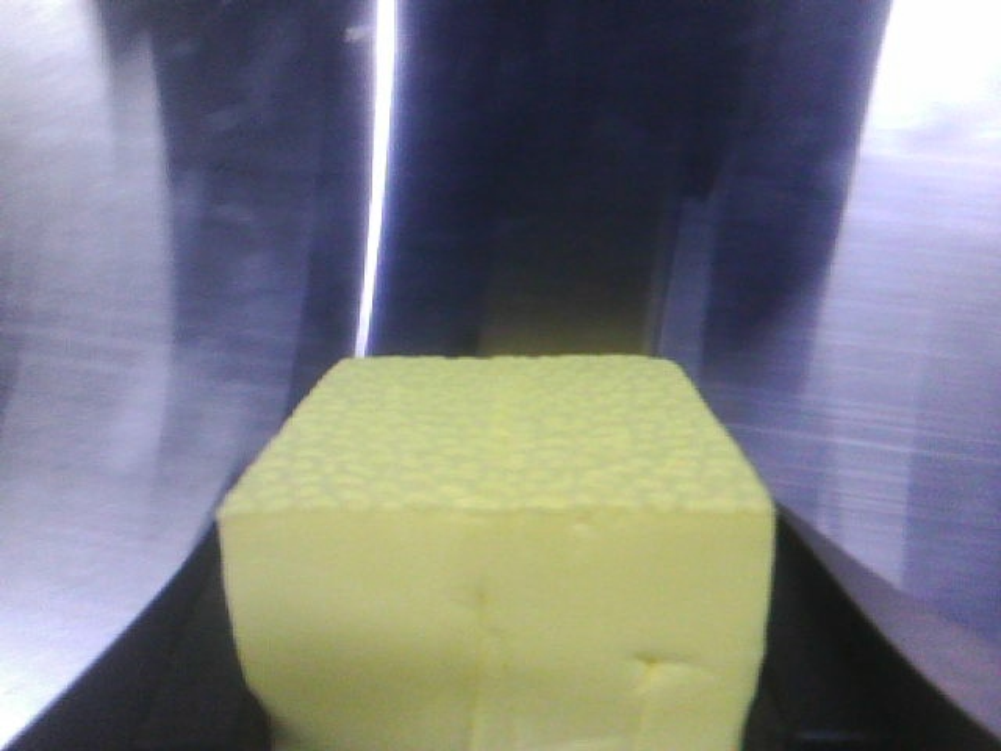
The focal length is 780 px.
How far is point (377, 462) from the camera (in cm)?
8.3
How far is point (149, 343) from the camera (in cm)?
22.0
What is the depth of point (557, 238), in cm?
20.4
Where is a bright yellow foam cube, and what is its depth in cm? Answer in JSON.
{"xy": [498, 531], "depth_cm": 7.3}
